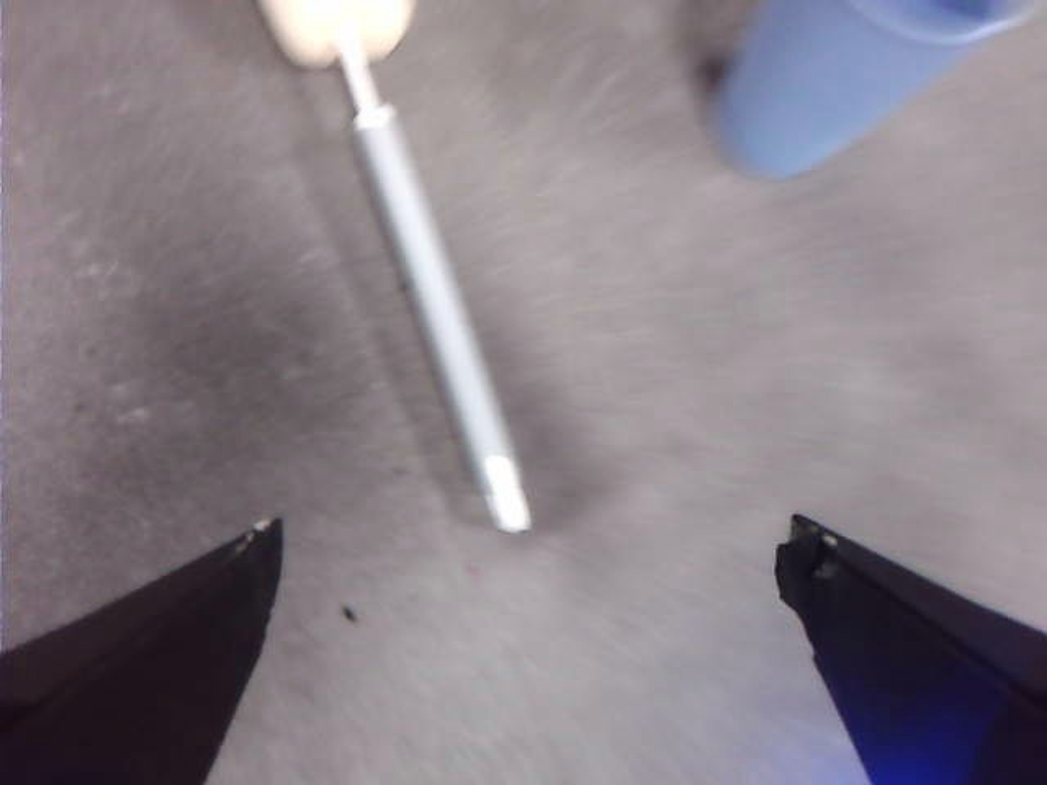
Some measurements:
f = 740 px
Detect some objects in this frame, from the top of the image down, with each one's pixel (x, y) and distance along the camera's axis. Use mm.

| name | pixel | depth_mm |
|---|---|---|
| blue plastic cup | [808, 79] | 286 |
| silver metal rod | [403, 208] | 280 |

